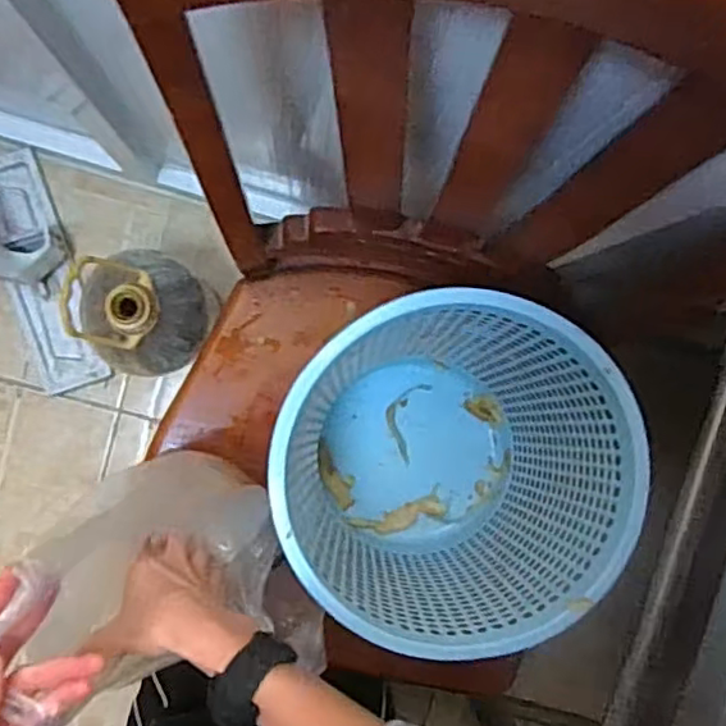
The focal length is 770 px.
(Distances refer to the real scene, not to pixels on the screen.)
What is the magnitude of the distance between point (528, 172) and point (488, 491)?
35.8 cm

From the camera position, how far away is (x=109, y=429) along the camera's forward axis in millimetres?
1186

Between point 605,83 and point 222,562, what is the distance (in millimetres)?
396

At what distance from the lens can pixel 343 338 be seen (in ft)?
1.787

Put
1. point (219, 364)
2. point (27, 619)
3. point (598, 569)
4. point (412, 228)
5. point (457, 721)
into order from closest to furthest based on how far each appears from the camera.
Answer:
1. point (27, 619)
2. point (598, 569)
3. point (412, 228)
4. point (219, 364)
5. point (457, 721)

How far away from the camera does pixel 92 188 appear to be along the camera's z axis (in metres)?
1.174

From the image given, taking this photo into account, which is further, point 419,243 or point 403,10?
point 419,243

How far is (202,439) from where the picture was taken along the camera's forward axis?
2.513ft

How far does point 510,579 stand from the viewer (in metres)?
0.635

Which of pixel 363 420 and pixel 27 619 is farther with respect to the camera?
pixel 363 420

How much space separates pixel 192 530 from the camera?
0.560 meters

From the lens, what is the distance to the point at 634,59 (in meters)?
0.435

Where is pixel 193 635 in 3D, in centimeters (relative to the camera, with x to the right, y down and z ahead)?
(-10.2, 16.5, 44.5)

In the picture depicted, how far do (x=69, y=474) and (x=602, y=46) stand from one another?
3.321 feet

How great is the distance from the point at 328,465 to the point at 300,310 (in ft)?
0.522

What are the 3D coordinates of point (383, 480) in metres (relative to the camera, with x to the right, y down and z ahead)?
(0.021, 0.122, 0.777)

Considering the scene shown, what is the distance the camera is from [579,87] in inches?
18.29

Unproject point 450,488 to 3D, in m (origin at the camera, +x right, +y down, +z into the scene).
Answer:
(0.089, 0.131, 0.784)

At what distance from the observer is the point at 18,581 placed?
0.393 m

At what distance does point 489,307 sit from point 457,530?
0.971 ft

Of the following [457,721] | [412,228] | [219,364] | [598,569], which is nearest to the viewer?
[598,569]

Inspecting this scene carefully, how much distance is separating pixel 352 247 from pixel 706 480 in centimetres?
37.7

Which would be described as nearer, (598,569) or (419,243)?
(598,569)
